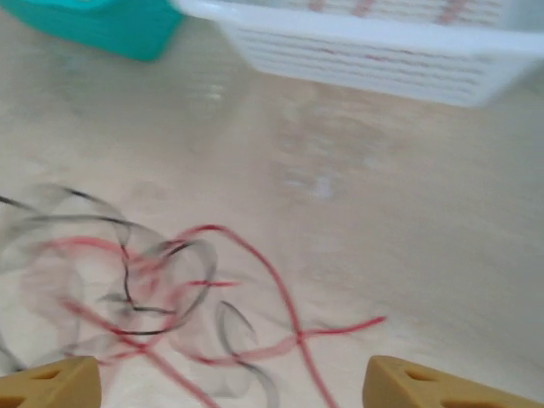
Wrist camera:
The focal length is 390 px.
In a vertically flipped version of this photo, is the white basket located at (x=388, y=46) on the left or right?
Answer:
right
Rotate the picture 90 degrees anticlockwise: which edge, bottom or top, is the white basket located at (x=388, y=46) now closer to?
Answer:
top
